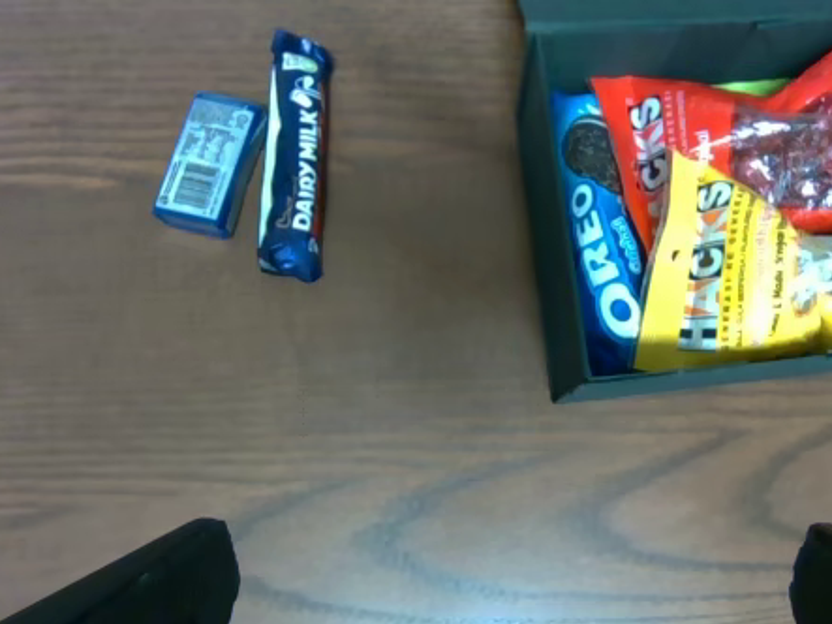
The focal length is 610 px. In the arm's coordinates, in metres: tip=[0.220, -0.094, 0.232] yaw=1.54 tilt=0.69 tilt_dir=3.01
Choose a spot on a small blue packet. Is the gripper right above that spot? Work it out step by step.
Small blue packet: pixel (303, 66)
Spot straight below the gripper: (466, 503)
Gap right in the picture: about -0.103 m
Gap up in the picture: about 0.244 m
Picture right, in the arm's axes = (cos(yaw), sin(yaw)) = (cos(1.54), sin(1.54)) = (0.031, 1.000)
Picture up, in the arm's axes = (-sin(yaw), cos(yaw)) = (-1.000, 0.031)
Move = gap right * picture right + gap up * picture up = -0.103 * (0.031, 1.000) + 0.244 * (-1.000, 0.031) = (-0.247, -0.095) m
New position = tip + move = (0.220, -0.094) + (-0.247, -0.095) = (-0.027, -0.189) m
Length of the move = sqrt((-0.247)^2 + (-0.095)^2) = 0.265 m
Lined up (within 0.02 m)? 0.265 >= 0.02, so no
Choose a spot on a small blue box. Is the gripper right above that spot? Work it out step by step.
Small blue box: pixel (198, 203)
Spot straight below the gripper: (466, 503)
Gap right in the picture: about -0.152 m
Gap up in the picture: about 0.157 m
Picture right, in the arm's axes = (cos(yaw), sin(yaw)) = (cos(1.54), sin(1.54)) = (0.031, 1.000)
Picture up, in the arm's axes = (-sin(yaw), cos(yaw)) = (-1.000, 0.031)
Move = gap right * picture right + gap up * picture up = -0.152 * (0.031, 1.000) + 0.157 * (-1.000, 0.031) = (-0.162, -0.147) m
New position = tip + move = (0.220, -0.094) + (-0.162, -0.147) = (0.058, -0.241) m
Length of the move = sqrt((-0.162)^2 + (-0.147)^2) = 0.219 m
Lined up (within 0.02 m)? 0.219 >= 0.02, so no
